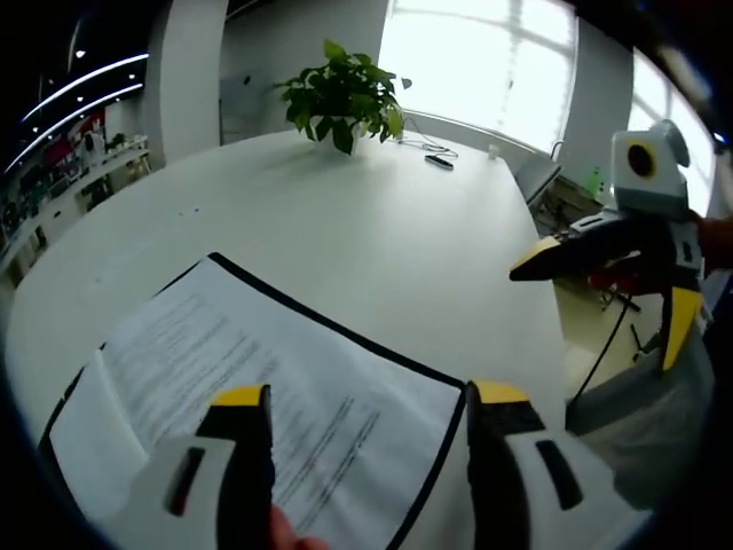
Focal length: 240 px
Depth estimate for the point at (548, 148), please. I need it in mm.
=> 1462 mm.
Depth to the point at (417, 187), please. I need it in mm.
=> 508 mm.
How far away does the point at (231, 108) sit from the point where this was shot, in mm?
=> 2222 mm.
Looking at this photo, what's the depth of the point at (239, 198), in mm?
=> 385 mm.
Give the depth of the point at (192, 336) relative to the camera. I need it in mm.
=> 165 mm.
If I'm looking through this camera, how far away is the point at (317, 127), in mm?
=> 549 mm.
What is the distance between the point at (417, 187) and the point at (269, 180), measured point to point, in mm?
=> 326 mm.
